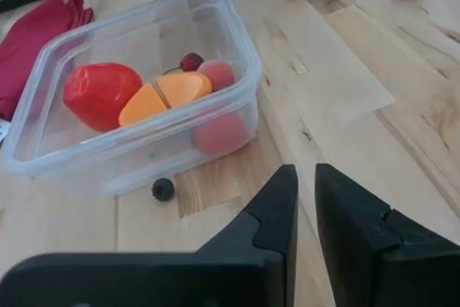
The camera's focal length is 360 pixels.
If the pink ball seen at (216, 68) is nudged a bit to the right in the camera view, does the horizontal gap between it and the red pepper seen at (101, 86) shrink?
no
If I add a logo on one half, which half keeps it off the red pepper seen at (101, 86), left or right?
right
